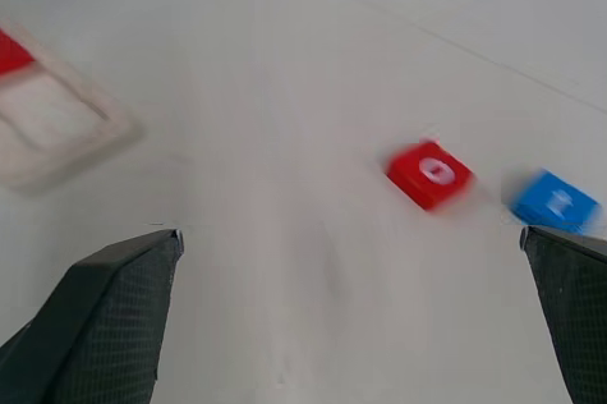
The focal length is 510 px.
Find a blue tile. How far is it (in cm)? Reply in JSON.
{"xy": [551, 203], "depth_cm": 23.7}
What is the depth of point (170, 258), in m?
0.099
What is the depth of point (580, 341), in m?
0.083
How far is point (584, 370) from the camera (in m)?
0.081
